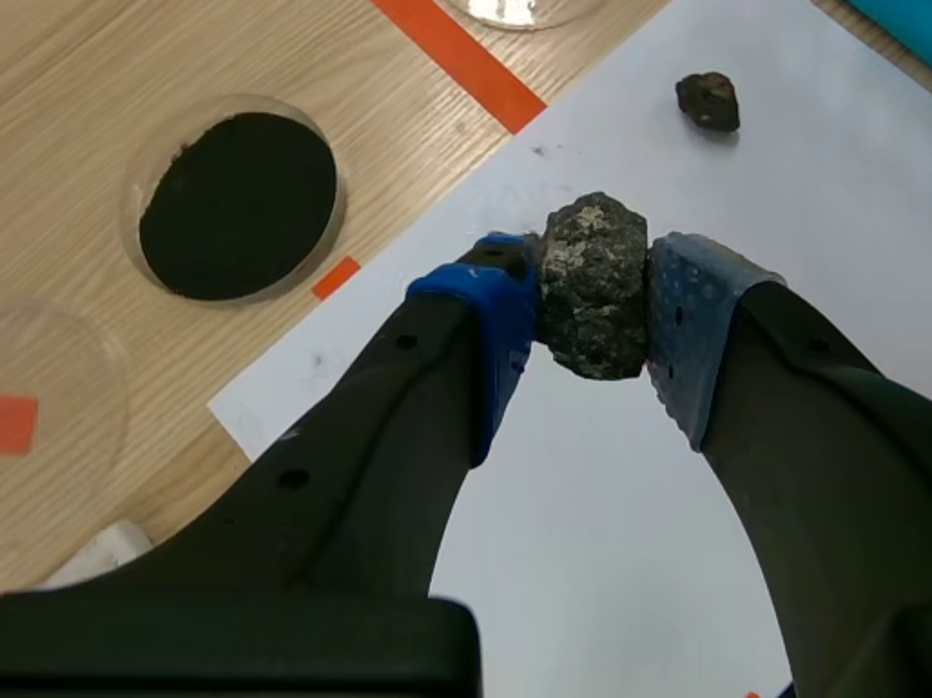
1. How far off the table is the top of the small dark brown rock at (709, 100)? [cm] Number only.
2.0
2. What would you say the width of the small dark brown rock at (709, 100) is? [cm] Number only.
2.2
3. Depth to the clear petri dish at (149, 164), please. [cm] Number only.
29.7
